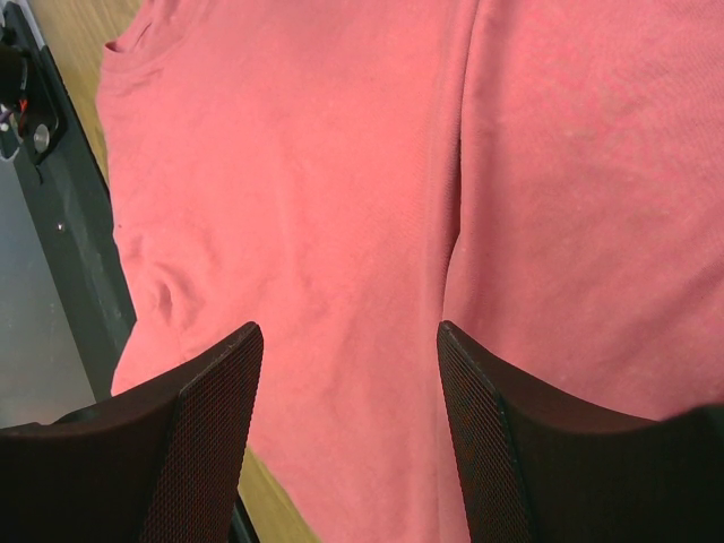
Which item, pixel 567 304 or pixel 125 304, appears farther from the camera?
pixel 125 304

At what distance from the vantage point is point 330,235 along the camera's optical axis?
11.07 inches

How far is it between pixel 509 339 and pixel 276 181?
0.601ft

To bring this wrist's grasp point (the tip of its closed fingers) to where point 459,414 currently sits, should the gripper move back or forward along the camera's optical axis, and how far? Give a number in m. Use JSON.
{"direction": "back", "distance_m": 0.029}

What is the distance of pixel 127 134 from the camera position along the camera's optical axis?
0.383 meters

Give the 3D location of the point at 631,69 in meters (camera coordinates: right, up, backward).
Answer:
(0.120, 0.092, -0.197)

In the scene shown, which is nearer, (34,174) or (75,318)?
(75,318)

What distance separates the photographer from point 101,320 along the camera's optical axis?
420 mm

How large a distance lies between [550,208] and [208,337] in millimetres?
249

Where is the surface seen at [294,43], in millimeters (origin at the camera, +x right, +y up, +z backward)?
(-47, 154, -295)

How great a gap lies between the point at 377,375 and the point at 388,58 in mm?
187

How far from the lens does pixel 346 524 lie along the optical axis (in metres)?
0.277

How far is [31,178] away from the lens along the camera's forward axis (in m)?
0.492

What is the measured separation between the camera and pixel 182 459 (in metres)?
0.087

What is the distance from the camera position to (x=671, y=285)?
19.0 centimetres

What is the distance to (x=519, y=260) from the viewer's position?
0.731 ft

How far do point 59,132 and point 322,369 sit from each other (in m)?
0.396

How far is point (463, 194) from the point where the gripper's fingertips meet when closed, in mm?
120

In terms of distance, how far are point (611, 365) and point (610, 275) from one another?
4.2 centimetres

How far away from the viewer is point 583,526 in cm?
5.8

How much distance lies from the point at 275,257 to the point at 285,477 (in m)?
0.151

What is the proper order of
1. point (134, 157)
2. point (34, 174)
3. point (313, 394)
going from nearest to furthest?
point (313, 394) < point (134, 157) < point (34, 174)

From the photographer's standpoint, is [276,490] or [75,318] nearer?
[276,490]

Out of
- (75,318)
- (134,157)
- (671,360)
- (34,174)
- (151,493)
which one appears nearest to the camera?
(151,493)

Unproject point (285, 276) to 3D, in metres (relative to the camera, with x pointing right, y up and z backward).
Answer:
(-0.054, -0.002, -0.300)

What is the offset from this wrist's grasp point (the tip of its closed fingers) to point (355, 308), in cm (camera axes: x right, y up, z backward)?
(0.0, -0.1, -12.4)

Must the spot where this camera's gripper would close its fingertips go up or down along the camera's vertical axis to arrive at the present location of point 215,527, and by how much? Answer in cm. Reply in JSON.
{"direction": "down", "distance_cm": 4.1}
